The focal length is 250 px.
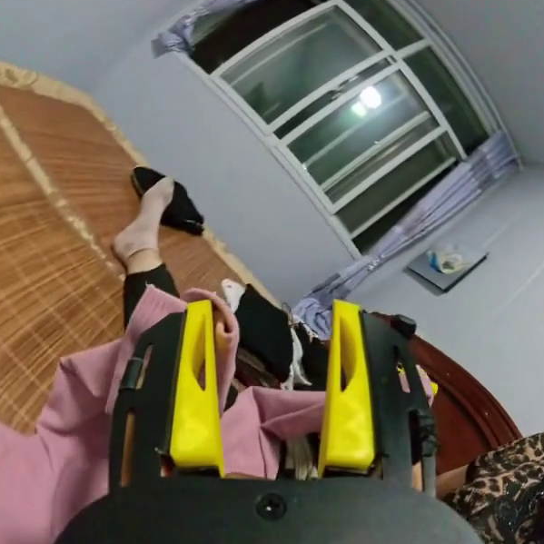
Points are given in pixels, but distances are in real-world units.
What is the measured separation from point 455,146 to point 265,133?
1.923 m

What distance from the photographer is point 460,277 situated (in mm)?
1531

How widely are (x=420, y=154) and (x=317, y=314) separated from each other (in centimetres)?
186.1

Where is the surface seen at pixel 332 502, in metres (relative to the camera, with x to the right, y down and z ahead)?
(0.013, 0.049, 0.040)

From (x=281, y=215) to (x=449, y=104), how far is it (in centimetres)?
217.0

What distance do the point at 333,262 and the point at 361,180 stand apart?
0.810 m

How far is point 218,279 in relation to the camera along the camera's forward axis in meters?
1.098

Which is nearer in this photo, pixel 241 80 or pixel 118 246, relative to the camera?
pixel 118 246

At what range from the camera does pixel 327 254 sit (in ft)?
7.718

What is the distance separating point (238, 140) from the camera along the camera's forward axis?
203.9 centimetres

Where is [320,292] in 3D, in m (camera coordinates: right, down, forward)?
(0.407, 0.173, 2.139)

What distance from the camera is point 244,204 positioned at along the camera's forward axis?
2185mm

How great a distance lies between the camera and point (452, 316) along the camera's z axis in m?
1.355

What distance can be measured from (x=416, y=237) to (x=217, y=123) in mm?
1992

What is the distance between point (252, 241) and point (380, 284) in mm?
1237

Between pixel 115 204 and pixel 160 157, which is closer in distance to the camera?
pixel 115 204

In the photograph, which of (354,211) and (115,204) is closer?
(115,204)

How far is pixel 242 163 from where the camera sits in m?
2.095

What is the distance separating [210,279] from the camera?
1037 mm

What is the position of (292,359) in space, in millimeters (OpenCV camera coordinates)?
(65, 270, 762)

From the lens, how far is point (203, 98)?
1902 millimetres
